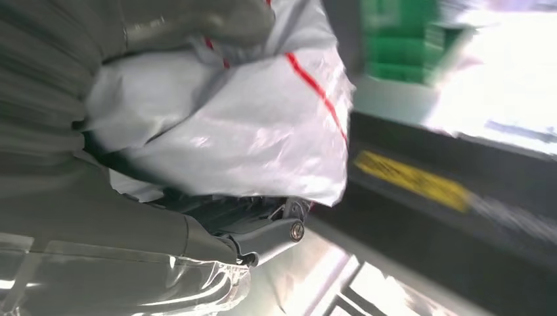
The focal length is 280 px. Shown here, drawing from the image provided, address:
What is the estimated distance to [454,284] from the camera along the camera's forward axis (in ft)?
0.538

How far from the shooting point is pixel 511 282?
15.5cm

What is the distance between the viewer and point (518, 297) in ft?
0.491

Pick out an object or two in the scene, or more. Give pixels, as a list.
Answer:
- package (249, 124)

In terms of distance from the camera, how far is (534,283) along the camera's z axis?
0.151 m

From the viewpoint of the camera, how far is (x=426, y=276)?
0.567ft

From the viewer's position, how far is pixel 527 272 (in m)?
0.154

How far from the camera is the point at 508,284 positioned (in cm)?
15.4

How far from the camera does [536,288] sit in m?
0.149
